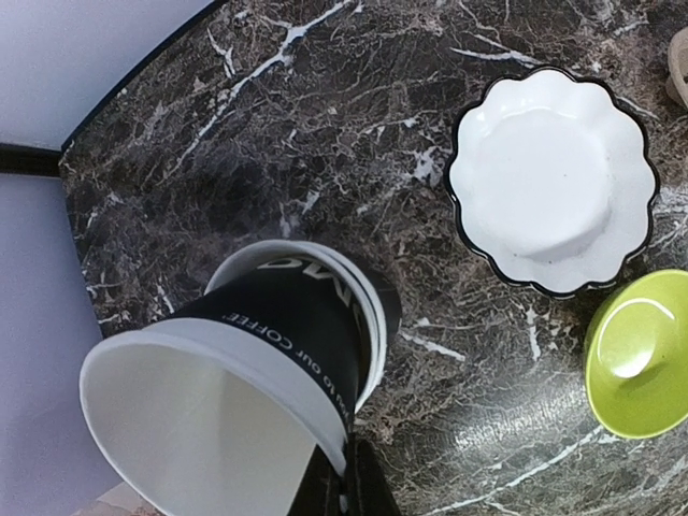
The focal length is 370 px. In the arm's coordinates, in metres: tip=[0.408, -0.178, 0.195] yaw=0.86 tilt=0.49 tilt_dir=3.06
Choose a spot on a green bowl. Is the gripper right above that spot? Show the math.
Green bowl: pixel (636, 339)
Where the gripper would land: (415, 325)
Offset right in the image ≈ 0.170 m
Offset up in the image ≈ -0.012 m
Image right, in the arm's axes = (cos(yaw), sin(yaw)) = (cos(0.86), sin(0.86)) = (0.652, 0.758)
Image up, in the arm's axes = (-sin(yaw), cos(yaw)) = (-0.758, 0.652)
Move = offset right · image right + offset up · image up = 0.170 · (0.652, 0.758) + (-0.012) · (-0.758, 0.652) = (0.120, 0.121) m
Goal = tip + move = (0.408, -0.178) + (0.120, 0.121) = (0.528, -0.057) m
Length of the move = √(0.120² + 0.121²) = 0.170 m
Lined up (within 0.02 m)? 0.170 ≥ 0.02, so no
